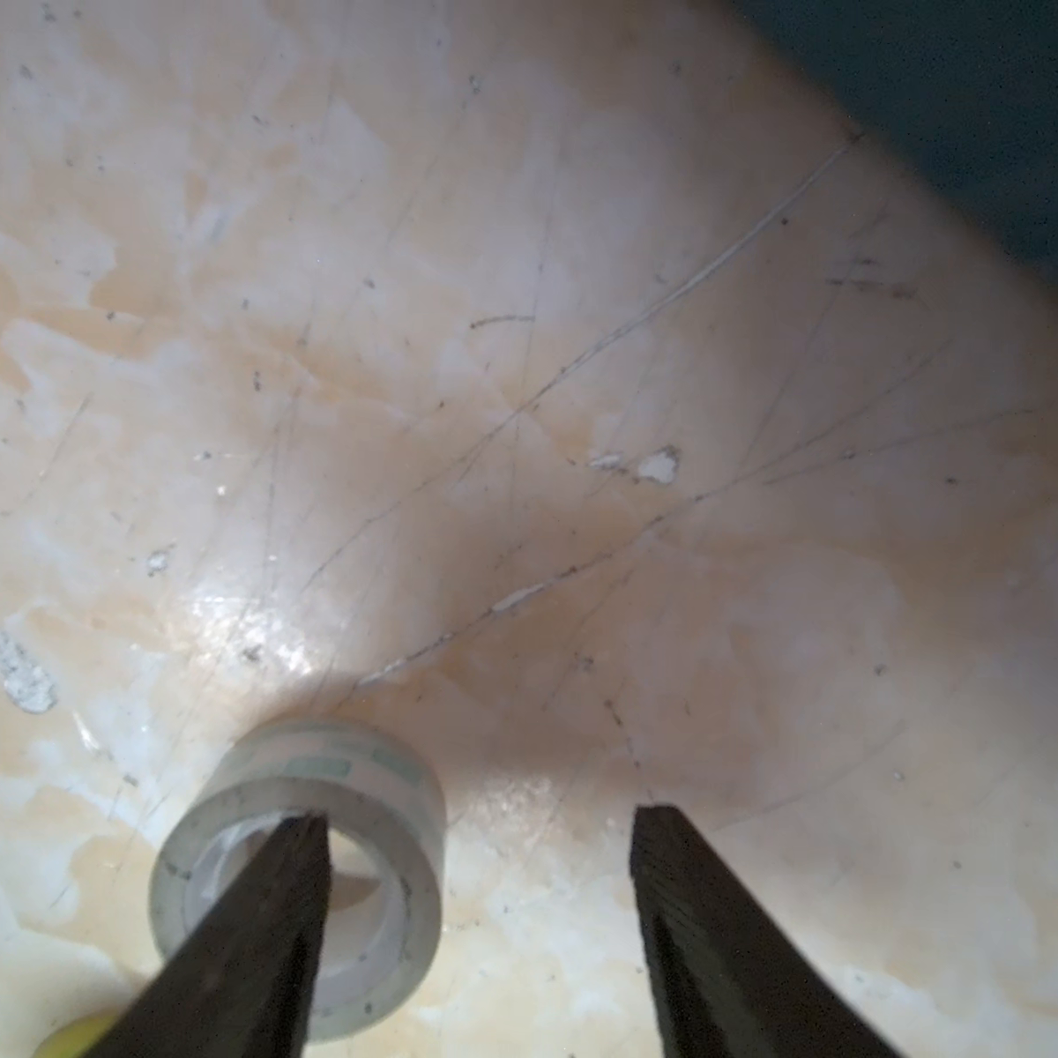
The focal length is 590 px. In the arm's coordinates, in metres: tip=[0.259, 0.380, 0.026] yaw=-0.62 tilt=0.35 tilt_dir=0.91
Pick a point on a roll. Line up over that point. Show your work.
Roll: at (336, 769)
Going straight down, the gripper lands at: (470, 799)
Offset right in the image ≈ -0.022 m
Offset up in the image ≈ 0.014 m
Image right, in the arm's axes = (cos(yaw), sin(yaw)) = (cos(-0.62), sin(-0.62)) = (0.814, -0.581)
Image up, in the arm's axes = (-sin(yaw), cos(yaw)) = (0.581, 0.814)
Move = offset right × image right + offset up × image up = -0.022 × (0.814, -0.581) + 0.014 × (0.581, 0.814) = (-0.010, 0.024) m
Target = tip + move = (0.259, 0.380) + (-0.010, 0.024) = (0.249, 0.404) m
Distance to move = √((-0.010)² + 0.024²) = 0.026 m
Lined up before moving (within 0.02 m)? 0.026 ≥ 0.02, so no
